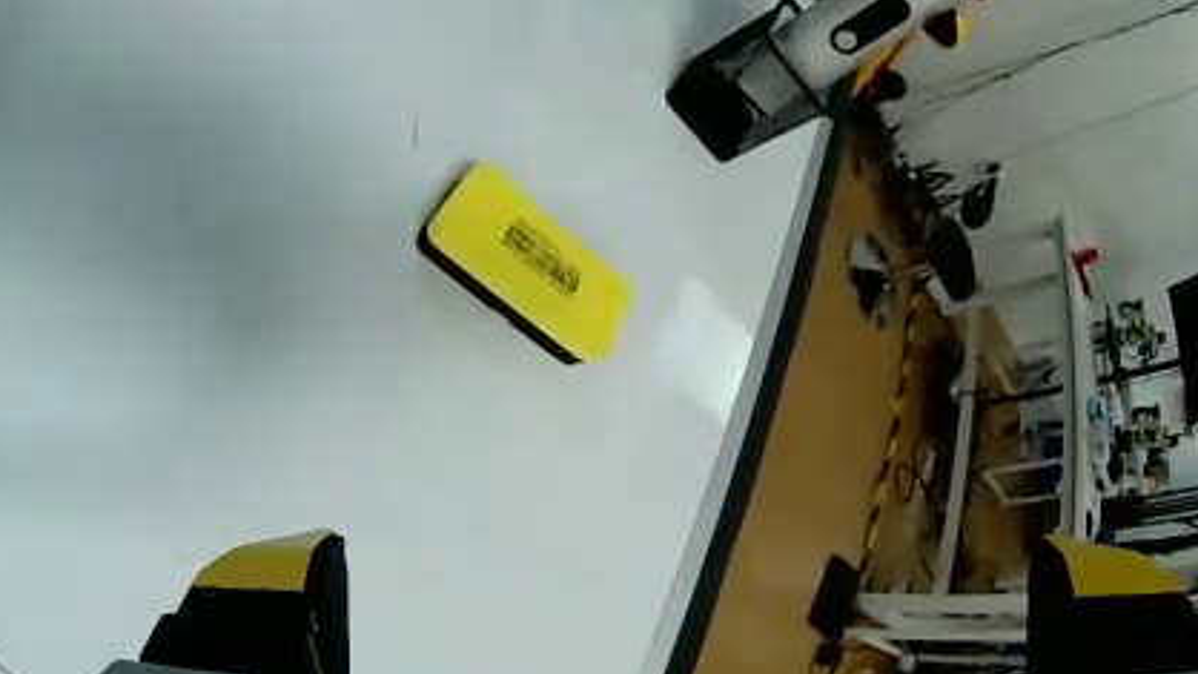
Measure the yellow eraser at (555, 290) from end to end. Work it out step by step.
Physical size: about 11.0 cm
Edge pixels: (447, 199), (614, 340)
Apparent size = sqrt((614 - 447)^2 + (340 - 199)^2) = 219 px
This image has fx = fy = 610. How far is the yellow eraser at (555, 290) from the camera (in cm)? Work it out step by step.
Distance from the camera = focal length * physical size / apparent size = 610 * 11.0 / 219 = 30.6 cm
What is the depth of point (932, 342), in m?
2.59
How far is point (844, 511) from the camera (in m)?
1.79
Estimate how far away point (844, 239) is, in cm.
220.3
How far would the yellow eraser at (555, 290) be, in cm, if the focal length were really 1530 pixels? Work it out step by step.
Distance from the camera = focal length * physical size / apparent size = 1530 * 11.0 / 219 = 76.8 cm
